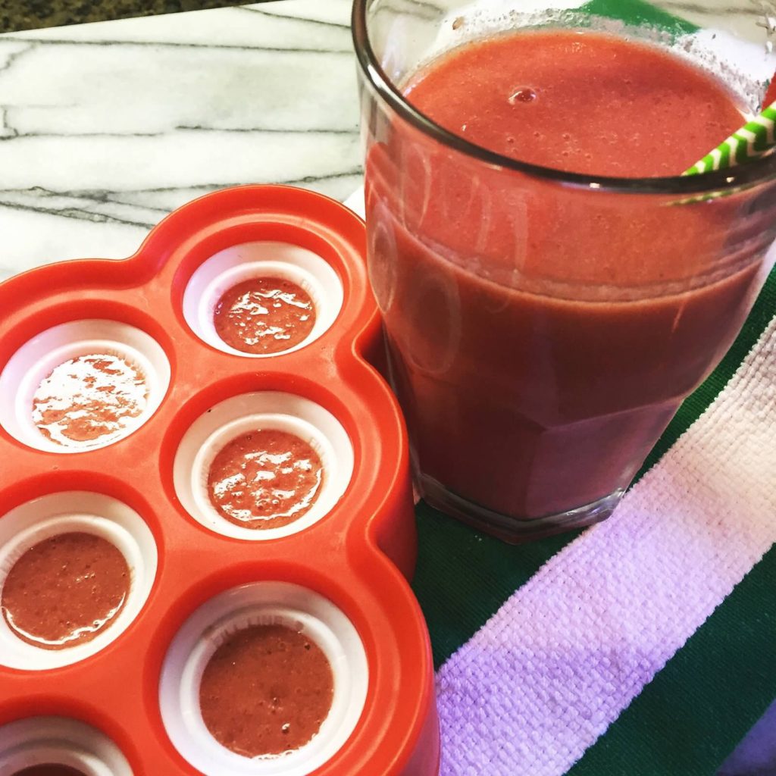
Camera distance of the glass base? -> 15.5 inches.
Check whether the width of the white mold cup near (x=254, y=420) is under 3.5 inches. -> Yep.
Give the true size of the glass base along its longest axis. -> 2.1 inches.
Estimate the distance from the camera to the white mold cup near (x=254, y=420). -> 15.0 inches.
